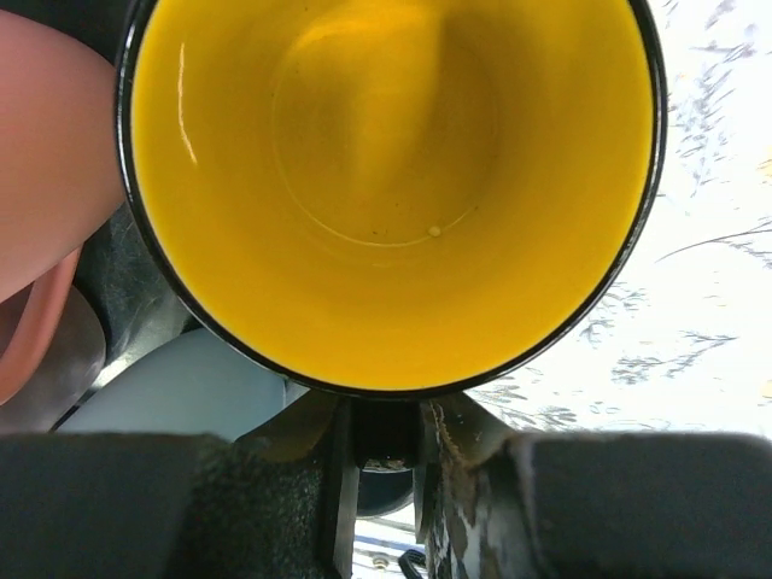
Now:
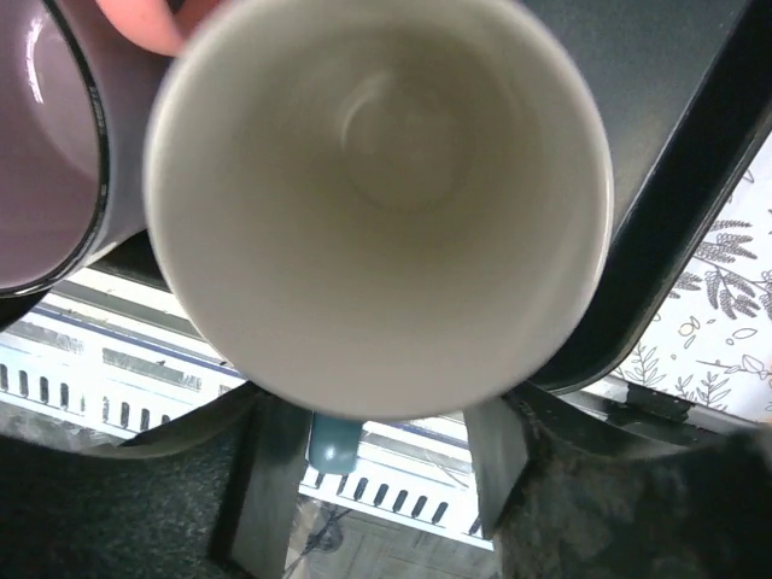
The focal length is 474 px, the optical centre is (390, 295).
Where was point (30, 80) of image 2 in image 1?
out of view
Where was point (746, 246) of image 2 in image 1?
[516, 392]
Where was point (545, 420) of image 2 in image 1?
on the gripper
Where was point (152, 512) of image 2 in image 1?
on the gripper
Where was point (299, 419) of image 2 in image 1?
on the gripper
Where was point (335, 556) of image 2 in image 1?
out of view
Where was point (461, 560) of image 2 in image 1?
out of view
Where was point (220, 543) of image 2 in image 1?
on the gripper
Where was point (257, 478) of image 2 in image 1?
on the gripper
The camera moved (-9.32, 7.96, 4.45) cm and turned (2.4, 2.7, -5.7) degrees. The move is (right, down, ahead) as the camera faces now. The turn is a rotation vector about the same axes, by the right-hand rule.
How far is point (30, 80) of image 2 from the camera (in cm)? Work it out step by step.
Same point in image 1: out of view, so can't triangulate
Depth: about 16.2 cm
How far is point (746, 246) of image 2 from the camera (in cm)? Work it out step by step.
Same point in image 1: (516, 392)
Lens distortion: small
Without the rotation = (516, 392) rotated by (-2.4, -2.7, 5.7) degrees = (482, 423)
Parallax in x = 482 - 746 = -264 px
Pixels from centre = 482 - 390 = 92 px
Depth = (focal length * move right - pixels from centre * move ahead) / parallax = (474 * (-9.32) - 92 * 4.45) / (-264) = (-4417.68 - 409.4) / (-264) = -4827.08 / (-264) = 18.3 cm
